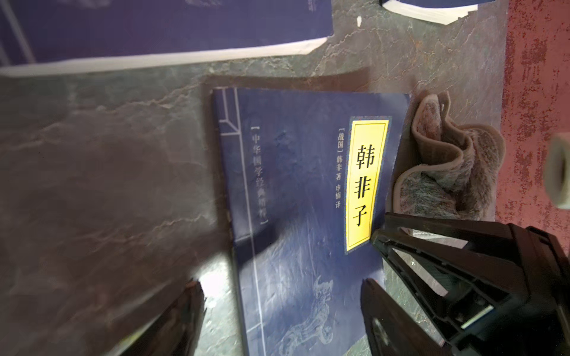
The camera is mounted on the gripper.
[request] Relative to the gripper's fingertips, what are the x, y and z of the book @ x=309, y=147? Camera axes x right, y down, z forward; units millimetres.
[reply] (16, -67, 25)
